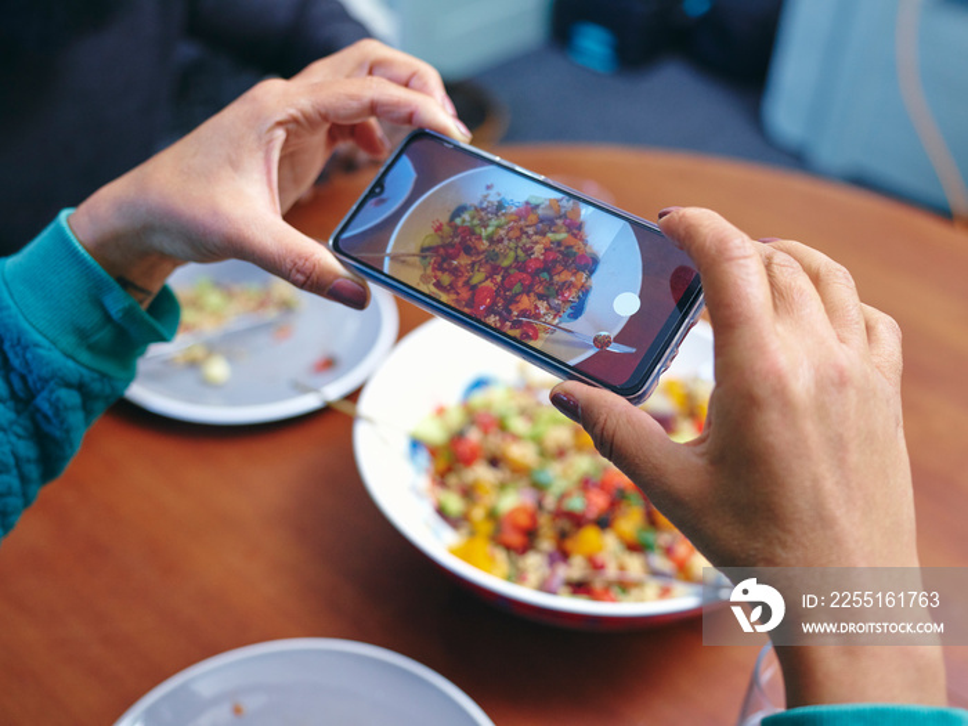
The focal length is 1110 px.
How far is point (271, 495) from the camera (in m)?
0.886
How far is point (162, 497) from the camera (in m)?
0.878
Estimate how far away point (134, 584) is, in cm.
81.7
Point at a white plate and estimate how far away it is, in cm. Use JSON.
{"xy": [306, 690], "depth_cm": 74.2}
